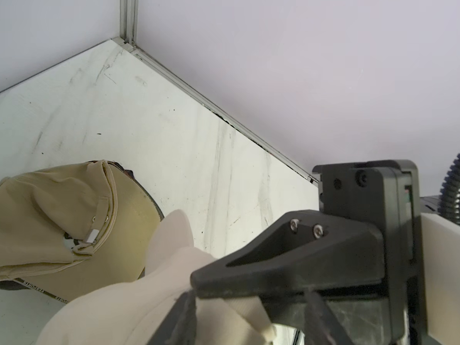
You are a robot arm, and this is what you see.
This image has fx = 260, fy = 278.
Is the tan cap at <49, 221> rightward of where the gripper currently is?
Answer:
No
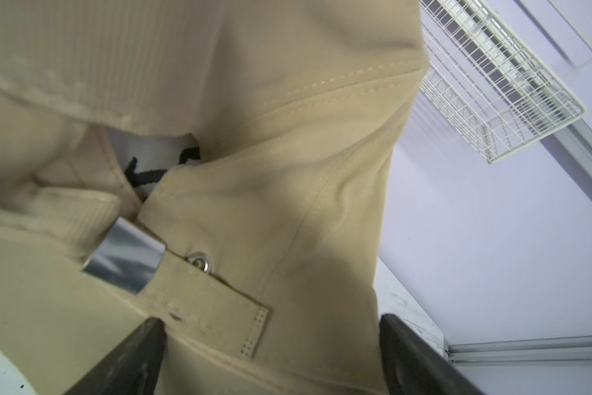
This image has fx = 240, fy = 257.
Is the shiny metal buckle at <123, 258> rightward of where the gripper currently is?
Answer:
No
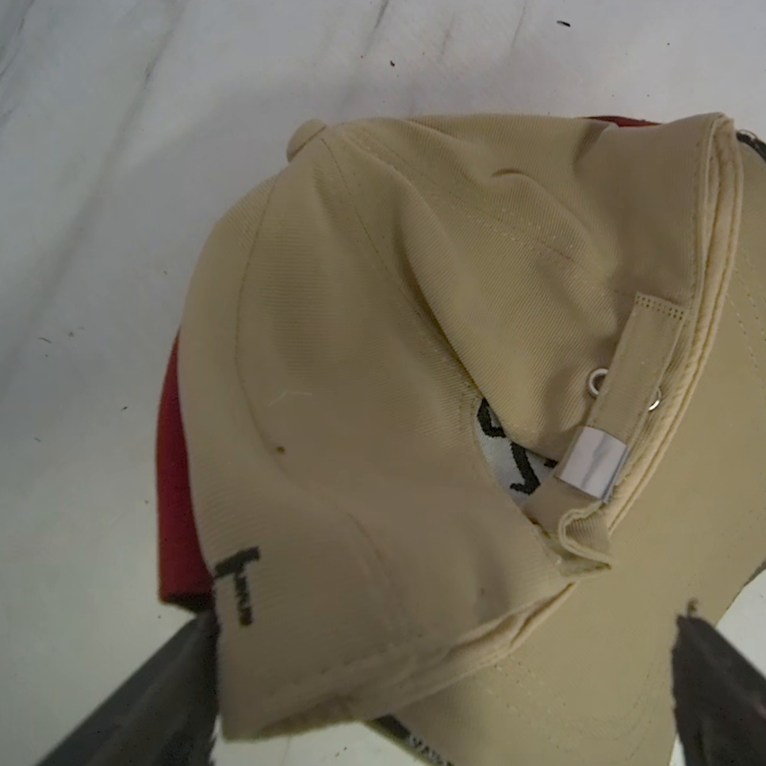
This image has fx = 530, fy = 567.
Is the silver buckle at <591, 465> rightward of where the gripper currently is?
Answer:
Yes
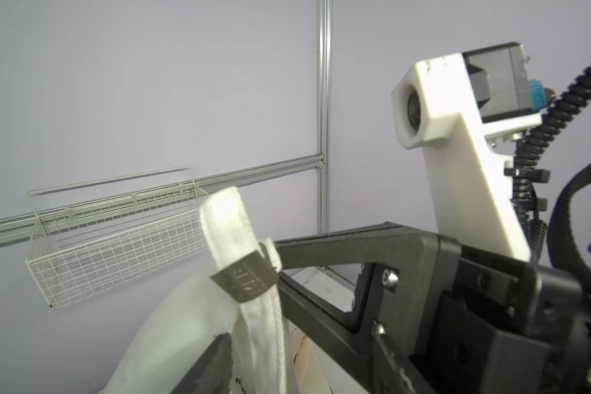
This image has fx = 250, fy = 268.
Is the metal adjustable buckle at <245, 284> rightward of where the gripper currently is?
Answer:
No
